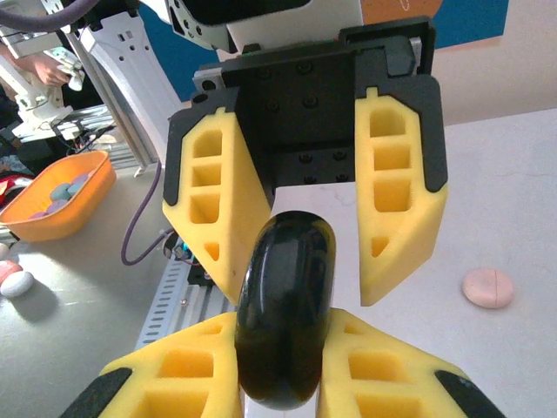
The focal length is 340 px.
From this vantage point, how far off is point (x=113, y=21)? Give it in m.
=> 0.369
Is the camera more than 0.3 m away from point (x=316, y=111)? Return a boolean.
=> False
How far does point (x=392, y=137) lie from the point of view of this shot? Give it in m.
=> 0.103
